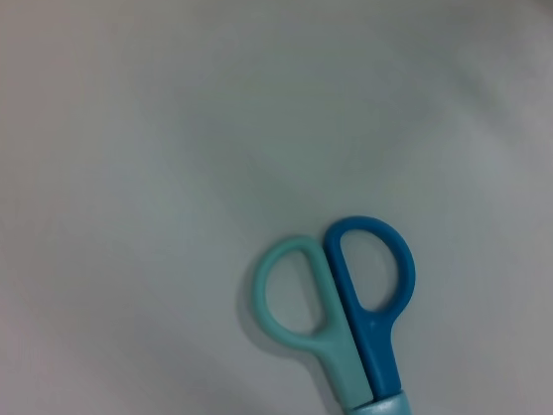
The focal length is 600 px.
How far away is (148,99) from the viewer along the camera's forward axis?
7.54 inches

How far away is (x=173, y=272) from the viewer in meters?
0.187

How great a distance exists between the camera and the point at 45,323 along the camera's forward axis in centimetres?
17.8

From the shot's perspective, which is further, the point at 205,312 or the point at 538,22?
the point at 538,22

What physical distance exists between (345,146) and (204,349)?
80 mm

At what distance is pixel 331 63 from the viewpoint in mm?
204

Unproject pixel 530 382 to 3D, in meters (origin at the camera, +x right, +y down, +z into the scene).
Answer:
(0.083, 0.057, 0.204)

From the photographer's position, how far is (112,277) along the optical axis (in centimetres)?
18.3

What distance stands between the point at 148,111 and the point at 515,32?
0.433 ft

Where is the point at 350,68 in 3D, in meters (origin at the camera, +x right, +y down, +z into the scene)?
(0.025, -0.047, 0.205)

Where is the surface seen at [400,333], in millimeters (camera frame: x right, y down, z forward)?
(40, 40, 198)

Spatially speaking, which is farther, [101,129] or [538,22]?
[538,22]

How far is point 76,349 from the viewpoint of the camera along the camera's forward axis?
0.179m

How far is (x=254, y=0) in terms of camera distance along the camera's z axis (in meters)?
0.201

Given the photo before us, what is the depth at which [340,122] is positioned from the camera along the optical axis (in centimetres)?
20.2

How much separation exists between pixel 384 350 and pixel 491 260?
50 mm

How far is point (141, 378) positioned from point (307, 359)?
51 mm

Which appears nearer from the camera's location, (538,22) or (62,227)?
(62,227)

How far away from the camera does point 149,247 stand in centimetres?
18.6

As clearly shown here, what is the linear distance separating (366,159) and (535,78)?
0.227 ft

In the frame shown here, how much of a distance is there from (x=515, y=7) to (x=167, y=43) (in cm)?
12.4
